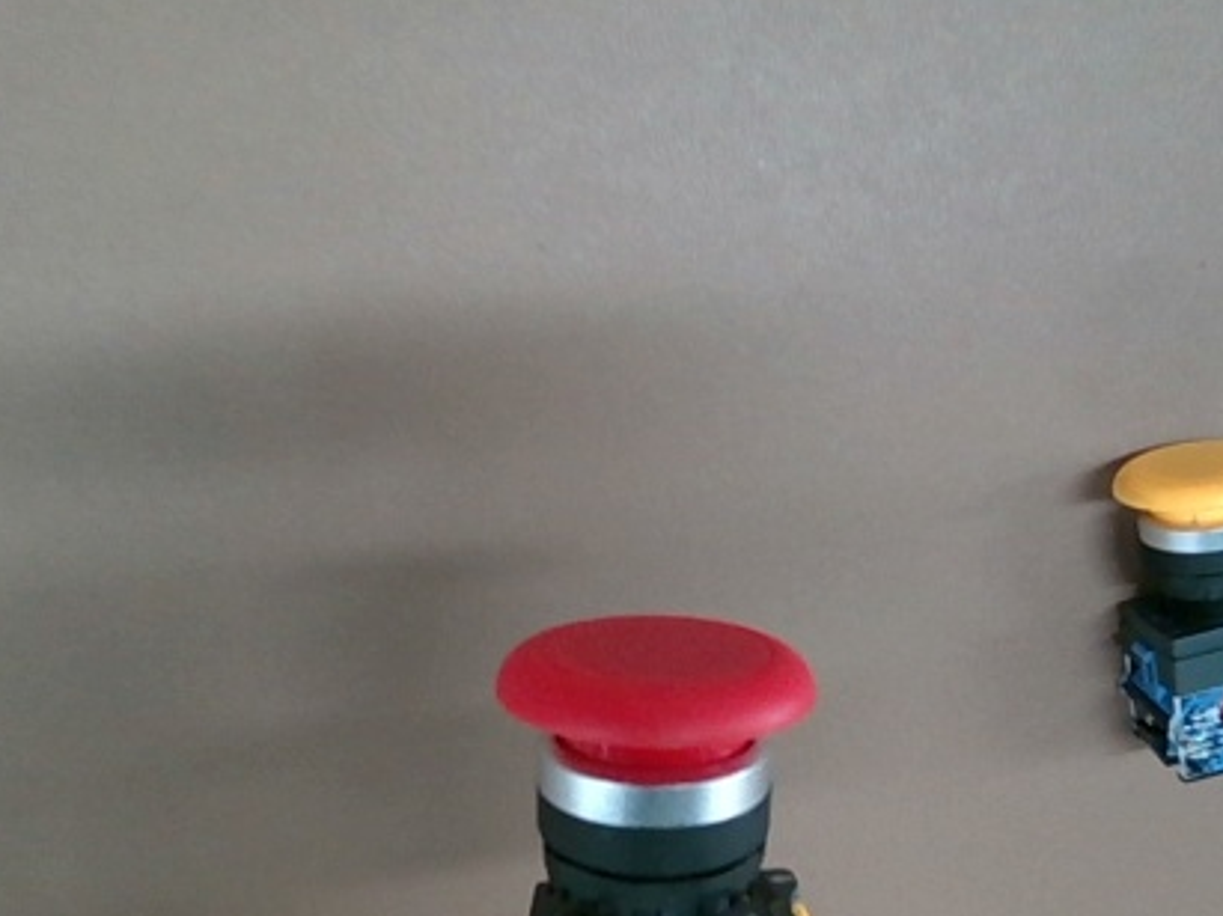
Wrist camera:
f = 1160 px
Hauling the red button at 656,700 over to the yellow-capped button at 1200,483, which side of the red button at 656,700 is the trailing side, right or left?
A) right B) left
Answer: B
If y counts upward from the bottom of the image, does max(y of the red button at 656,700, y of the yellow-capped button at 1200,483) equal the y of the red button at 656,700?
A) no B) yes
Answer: A
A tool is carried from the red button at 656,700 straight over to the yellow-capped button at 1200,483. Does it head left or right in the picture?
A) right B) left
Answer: A
